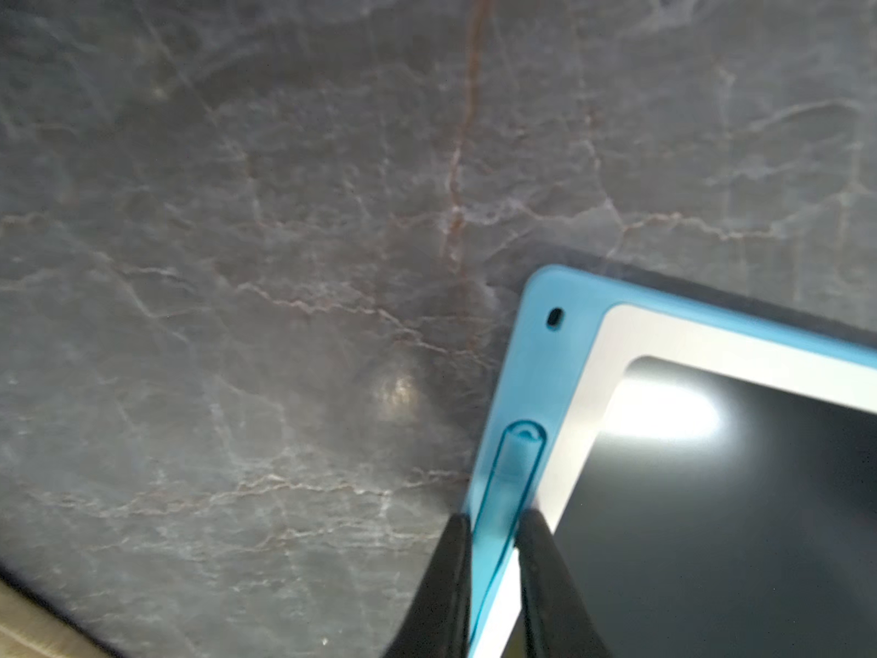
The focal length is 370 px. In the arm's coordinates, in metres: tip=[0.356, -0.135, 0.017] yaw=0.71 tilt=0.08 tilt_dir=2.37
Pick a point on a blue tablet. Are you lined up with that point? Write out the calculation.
Blue tablet: pixel (753, 483)
Where the gripper would land: (484, 532)
Error right in the image ≈ 0.063 m
Error up in the image ≈ 0.017 m
Image right, in the arm's axes = (cos(yaw), sin(yaw)) = (cos(0.71), sin(0.71)) = (0.758, 0.652)
Image up, in the arm's axes = (-sin(yaw), cos(yaw)) = (-0.652, 0.758)
Move = error right · image right + error up · image up = 0.063 · (0.758, 0.652) + 0.017 · (-0.652, 0.758) = (0.037, 0.054) m
Target = tip + move = (0.356, -0.135) + (0.037, 0.054) = (0.393, -0.081) m
Length of the move = √(0.037² + 0.054²) = 0.065 m
Lined up (within 0.02 m)? 0.065 ≥ 0.02, so no
